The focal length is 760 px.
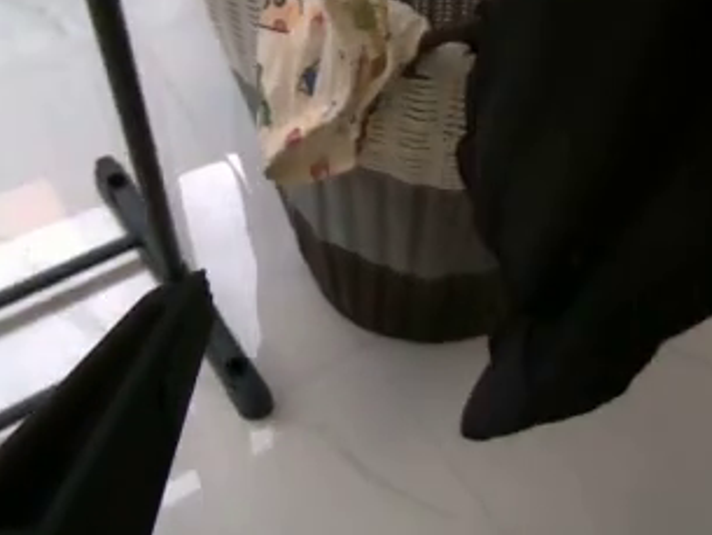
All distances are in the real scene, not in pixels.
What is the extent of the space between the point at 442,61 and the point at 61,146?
2.419 feet

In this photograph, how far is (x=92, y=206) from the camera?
1.075m

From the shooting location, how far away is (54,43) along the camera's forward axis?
1252 mm

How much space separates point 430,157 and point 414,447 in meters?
0.391

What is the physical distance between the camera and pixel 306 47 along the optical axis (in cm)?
57.5

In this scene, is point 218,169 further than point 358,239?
Yes

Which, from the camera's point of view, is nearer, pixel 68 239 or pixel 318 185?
pixel 318 185

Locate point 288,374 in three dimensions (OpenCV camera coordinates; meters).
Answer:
(-0.082, 0.133, 0.946)

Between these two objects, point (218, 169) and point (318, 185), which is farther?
point (218, 169)

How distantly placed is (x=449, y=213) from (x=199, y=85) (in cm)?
64.6

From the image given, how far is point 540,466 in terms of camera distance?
35.36 inches

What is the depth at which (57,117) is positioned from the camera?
1163 millimetres

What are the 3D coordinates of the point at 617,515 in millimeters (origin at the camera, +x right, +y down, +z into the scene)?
(309, 295, 870)

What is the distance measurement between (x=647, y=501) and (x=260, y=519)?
1.500ft

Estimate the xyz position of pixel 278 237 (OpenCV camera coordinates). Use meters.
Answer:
(-0.104, -0.039, 1.067)

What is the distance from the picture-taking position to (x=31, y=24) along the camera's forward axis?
4.171ft

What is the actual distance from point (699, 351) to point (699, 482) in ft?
0.637

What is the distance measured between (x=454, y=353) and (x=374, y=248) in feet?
0.807

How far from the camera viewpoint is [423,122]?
0.619 meters

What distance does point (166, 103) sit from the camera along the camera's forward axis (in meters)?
1.196

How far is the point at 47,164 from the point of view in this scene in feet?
3.649
